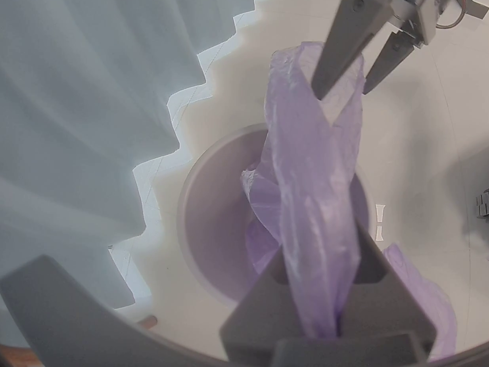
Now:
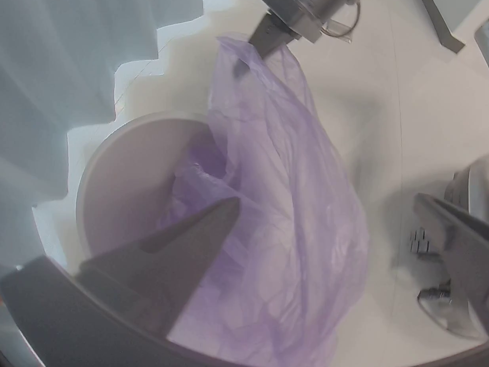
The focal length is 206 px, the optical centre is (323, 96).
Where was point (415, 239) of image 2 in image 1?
[481, 203]
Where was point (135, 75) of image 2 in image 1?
[187, 102]
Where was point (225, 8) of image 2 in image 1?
[254, 22]
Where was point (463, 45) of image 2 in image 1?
[487, 9]
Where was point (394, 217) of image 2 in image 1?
[457, 187]
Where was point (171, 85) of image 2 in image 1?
[223, 103]
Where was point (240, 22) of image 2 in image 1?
[271, 35]
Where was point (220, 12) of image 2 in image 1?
[251, 27]
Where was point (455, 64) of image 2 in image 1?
[483, 29]
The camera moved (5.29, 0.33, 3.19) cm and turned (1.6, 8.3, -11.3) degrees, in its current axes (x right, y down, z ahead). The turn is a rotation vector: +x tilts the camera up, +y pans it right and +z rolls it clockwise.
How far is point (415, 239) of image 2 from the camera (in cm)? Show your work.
In image 1: (481, 203)
Lens distortion: too large to triangulate
Depth by eye ≈ 39.2 cm
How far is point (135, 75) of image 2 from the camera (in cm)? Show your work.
In image 1: (187, 102)
Lens distortion: too large to triangulate
Depth by eye ≈ 46.6 cm
